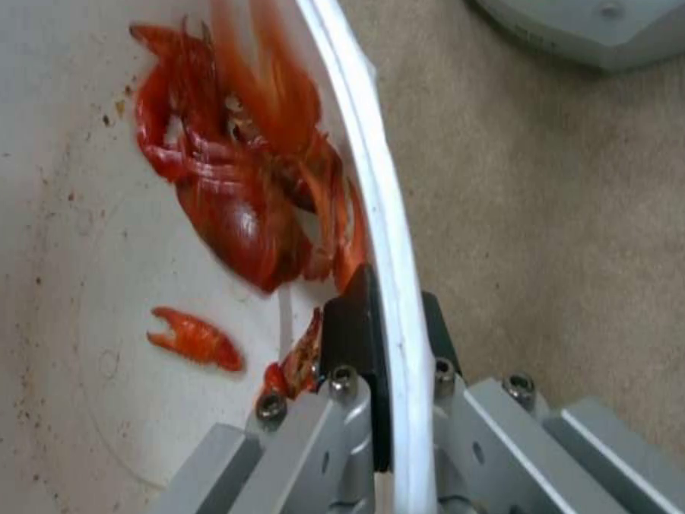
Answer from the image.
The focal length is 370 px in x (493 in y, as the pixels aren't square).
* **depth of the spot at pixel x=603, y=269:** 61cm
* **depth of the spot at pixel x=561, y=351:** 64cm
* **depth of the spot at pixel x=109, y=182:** 20cm
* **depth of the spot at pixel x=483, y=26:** 68cm
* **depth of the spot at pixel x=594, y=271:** 62cm
